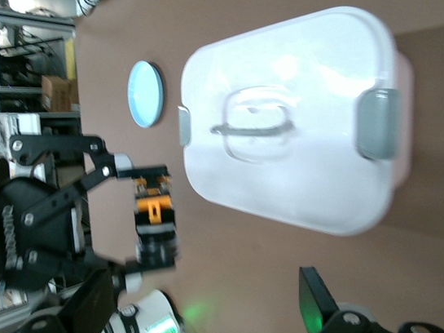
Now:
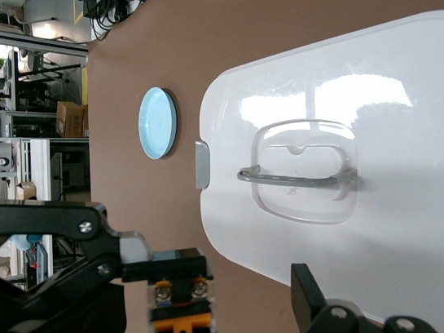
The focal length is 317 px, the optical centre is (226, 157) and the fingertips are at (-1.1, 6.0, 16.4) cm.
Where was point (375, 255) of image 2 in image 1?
[304, 181]
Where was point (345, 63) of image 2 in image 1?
[284, 43]
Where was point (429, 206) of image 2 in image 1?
[335, 143]
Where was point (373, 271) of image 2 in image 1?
[303, 192]
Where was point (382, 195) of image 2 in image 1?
[308, 138]
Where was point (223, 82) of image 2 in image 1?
[199, 57]
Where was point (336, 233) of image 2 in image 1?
[280, 168]
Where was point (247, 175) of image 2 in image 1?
[219, 129]
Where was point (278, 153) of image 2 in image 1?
[241, 113]
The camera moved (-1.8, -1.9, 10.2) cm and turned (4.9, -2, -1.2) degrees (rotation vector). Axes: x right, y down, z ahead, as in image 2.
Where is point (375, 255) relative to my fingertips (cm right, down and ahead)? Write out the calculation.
Match in image 1: (304, 181)
Lens distortion: small
Without the rotation = (304, 181) rotated by (-4.9, 2, 1.2) degrees = (316, 211)
Disparity in x = 316 - 375 = -59 px
Pixels from centre = 316 - 226 = 90 px
Depth = (focal length * move right - pixels from centre * move ahead) / disparity = (317 * (-1.8) - 90 * 10.2) / (-59) = (-570.6 - 918) / (-59) = -1488.6 / (-59) = 25.2 cm
Right of the camera = (x - centre x) * depth / focal length = (375 - 226) * 25.2 / 317 = 11.8 cm
Down from the camera = (y - centre y) * depth / focal length = (255 - 157) * 25.2 / 317 = 7.8 cm
Offset = (right, down, depth) - fingertips = (11.8, 7.8, 25.2) - (-1.1, 6.0, 16.4) = (12.9, 1.8, 8.8) cm
Between the fingers? no
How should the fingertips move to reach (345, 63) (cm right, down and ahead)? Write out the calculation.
Match in image 1: (284, 43)
Lens distortion: small
Without the rotation = (284, 43) rotated by (-4.9, 2, 1.2) degrees = (296, 73)
Disparity in x = 296 - 345 = -49 px
Pixels from centre = 296 - 226 = 70 px
Depth = (focal length * move right - pixels from centre * move ahead) / disparity = (317 * (-1.8) - 70 * 10.2) / (-49) = (-570.6 - 714) / (-49) = -1284.6 / (-49) = 26.2 cm
Right of the camera = (x - centre x) * depth / focal length = (345 - 226) * 26.2 / 317 = 9.8 cm
Down from the camera = (y - centre y) * depth / focal length = (63 - 157) * 26.2 / 317 = -7.8 cm
Offset = (right, down, depth) - fingertips = (9.8, -7.8, 26.2) - (-1.1, 6.0, 16.4) = (10.9, -13.8, 9.8) cm
Between the fingers? no
